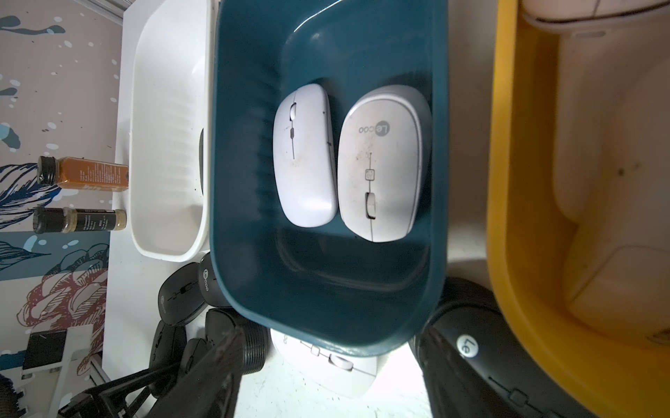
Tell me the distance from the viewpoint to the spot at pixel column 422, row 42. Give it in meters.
About 0.159 m from the camera.

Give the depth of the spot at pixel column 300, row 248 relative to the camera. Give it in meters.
Estimated at 0.211 m.

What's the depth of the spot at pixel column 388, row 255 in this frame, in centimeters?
Looks like 16.9 cm.

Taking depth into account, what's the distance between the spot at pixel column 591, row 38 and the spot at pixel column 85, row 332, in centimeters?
Looks like 47.0 cm.

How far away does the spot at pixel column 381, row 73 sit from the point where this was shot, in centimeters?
The spot at pixel column 381, row 73 sits about 17.6 cm away.

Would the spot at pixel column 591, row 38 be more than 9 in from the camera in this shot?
Nope.

